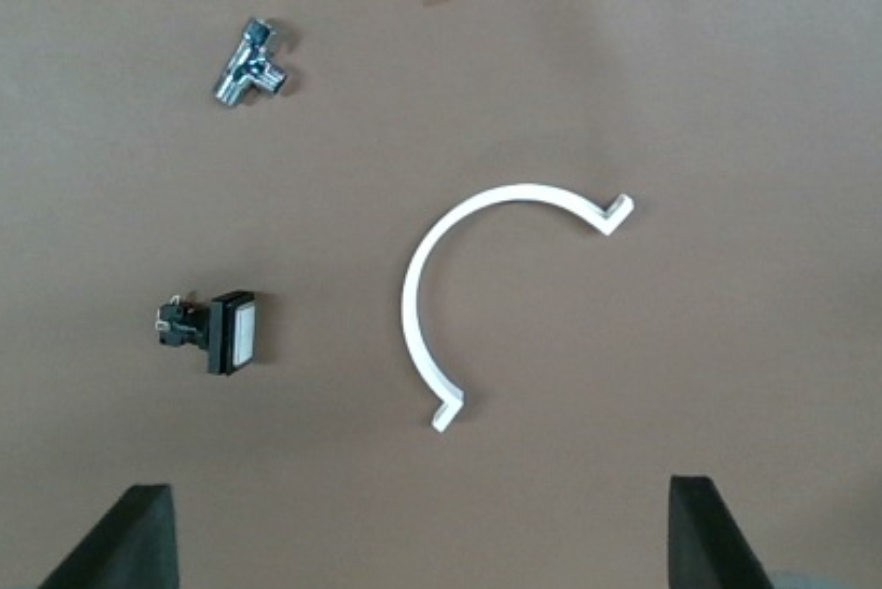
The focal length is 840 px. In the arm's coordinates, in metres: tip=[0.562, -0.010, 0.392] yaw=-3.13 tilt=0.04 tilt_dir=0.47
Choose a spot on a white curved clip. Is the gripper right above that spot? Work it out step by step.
White curved clip: at (604, 221)
Spot straight below the gripper: (483, 213)
Offset right in the picture ≈ 0.079 m
Offset up in the picture ≈ -0.004 m
Picture right, in the arm's axes = (cos(yaw), sin(yaw)) = (cos(-3.13), sin(-3.13)) = (-1.000, -0.012)
Picture up, in the arm's axes = (-sin(yaw), cos(yaw)) = (0.012, -1.000)
Move = offset right × picture right + offset up × picture up = 0.079 × (-1.000, -0.012) + (-0.004) × (0.012, -1.000) = (-0.079, 0.003) m
Target = tip + move = (0.562, -0.010) + (-0.079, 0.003) = (0.483, -0.007) m
Length of the move = √((-0.079)² + 0.003²) = 0.079 m
Lined up (within 0.02 m)? 0.079 ≥ 0.02, so no
